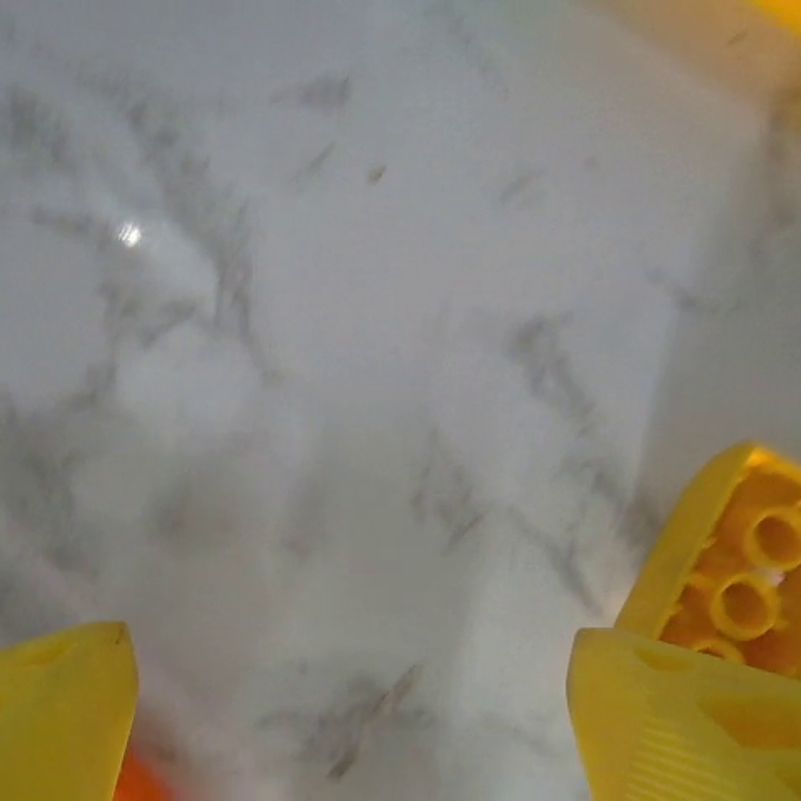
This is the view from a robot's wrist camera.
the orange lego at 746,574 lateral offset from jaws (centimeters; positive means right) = 8
